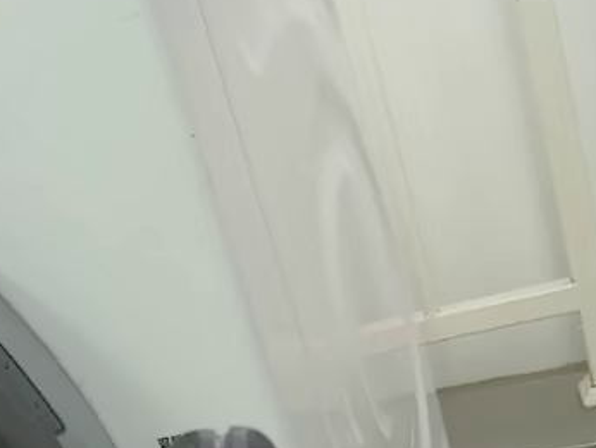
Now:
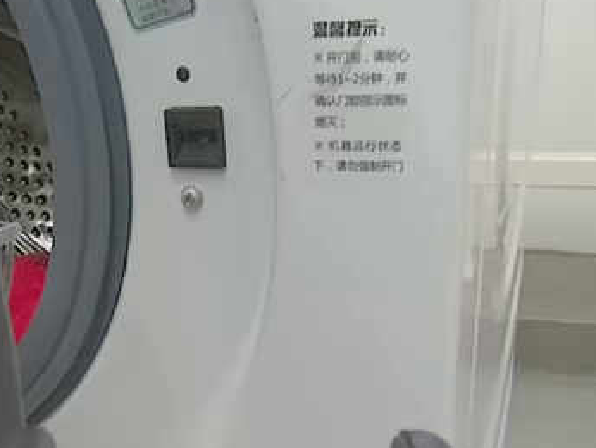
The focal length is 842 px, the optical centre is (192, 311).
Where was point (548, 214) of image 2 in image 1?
[473, 351]
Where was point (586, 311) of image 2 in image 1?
[534, 440]
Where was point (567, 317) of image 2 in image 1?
out of view
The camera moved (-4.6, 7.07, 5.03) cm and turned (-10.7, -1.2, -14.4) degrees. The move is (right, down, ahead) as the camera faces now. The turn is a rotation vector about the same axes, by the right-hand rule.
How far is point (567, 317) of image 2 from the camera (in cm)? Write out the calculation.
Same point in image 1: out of view, so can't triangulate
Depth by eye ≈ 98.2 cm
